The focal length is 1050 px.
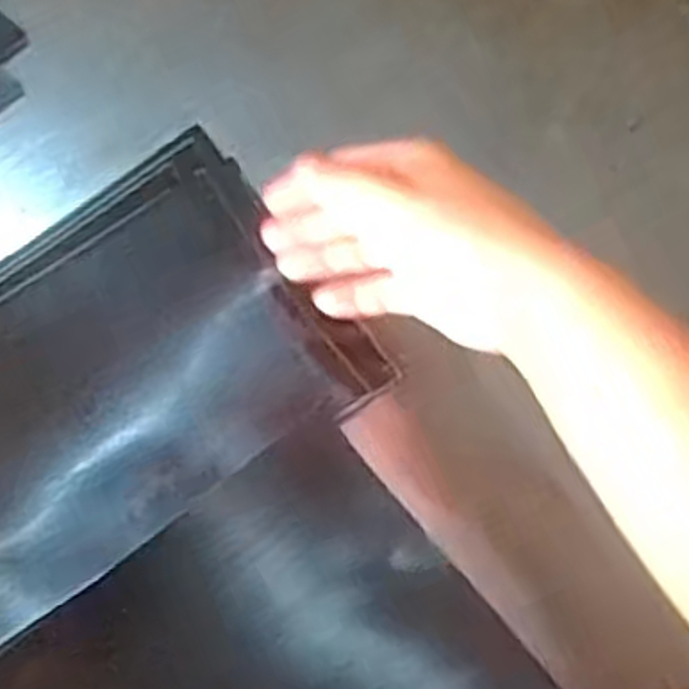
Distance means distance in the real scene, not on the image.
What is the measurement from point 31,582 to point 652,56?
0.441m

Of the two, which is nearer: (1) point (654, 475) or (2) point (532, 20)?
(1) point (654, 475)

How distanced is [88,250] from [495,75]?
0.252m

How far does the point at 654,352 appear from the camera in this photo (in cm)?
38.9

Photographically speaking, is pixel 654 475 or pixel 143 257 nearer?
pixel 654 475

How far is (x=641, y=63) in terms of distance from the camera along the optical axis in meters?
0.635

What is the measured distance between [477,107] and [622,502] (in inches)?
11.27

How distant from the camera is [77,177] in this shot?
571 mm

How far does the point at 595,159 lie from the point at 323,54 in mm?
160

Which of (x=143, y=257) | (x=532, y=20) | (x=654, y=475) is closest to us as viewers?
(x=654, y=475)

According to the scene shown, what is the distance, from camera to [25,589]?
1.629 ft

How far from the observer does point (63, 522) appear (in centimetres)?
51.2

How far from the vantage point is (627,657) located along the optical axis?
545 millimetres

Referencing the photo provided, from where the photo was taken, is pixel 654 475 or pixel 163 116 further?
pixel 163 116

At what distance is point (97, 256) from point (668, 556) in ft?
0.988

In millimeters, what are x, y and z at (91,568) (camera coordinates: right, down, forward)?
(-125, 111, 503)

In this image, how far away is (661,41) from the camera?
0.638 meters

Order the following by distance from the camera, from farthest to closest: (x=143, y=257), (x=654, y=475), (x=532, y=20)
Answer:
(x=532, y=20) → (x=143, y=257) → (x=654, y=475)

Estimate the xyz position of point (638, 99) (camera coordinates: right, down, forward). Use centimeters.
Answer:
(15.7, -12.9, 63.0)

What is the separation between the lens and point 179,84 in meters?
0.589

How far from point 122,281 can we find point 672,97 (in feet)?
1.046

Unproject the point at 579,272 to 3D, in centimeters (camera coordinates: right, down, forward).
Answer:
(8.3, -2.4, 40.4)

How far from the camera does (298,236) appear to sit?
1.712ft
